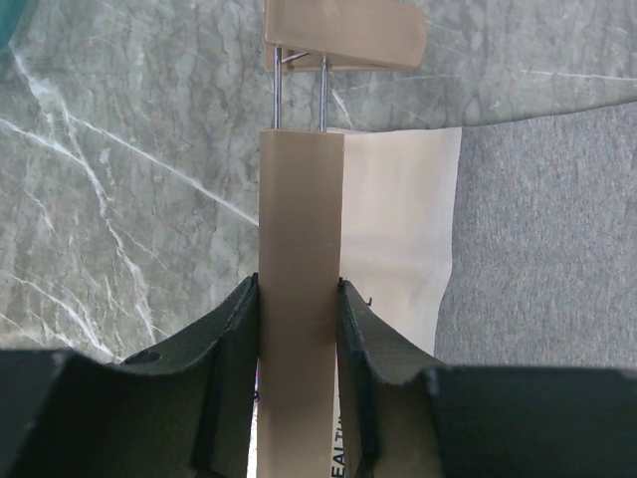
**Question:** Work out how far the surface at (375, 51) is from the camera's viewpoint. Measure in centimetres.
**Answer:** 13

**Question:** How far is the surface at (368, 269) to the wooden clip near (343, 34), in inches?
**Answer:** 5

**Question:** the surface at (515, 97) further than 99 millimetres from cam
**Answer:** yes

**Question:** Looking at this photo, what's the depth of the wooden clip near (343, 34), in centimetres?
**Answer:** 13

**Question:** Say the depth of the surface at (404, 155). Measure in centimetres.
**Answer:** 21

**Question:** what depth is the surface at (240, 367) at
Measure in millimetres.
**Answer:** 69

